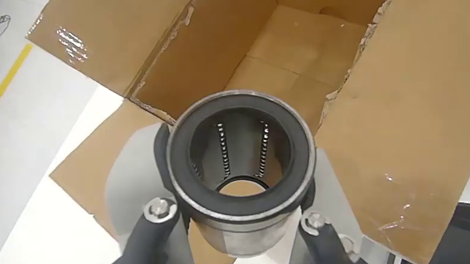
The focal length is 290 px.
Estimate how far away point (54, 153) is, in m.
1.51
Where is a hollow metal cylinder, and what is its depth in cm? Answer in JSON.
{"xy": [238, 134], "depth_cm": 12.4}
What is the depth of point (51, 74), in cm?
173.0
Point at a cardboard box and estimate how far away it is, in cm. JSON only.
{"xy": [394, 36], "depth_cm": 24.6}
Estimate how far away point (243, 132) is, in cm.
12.3
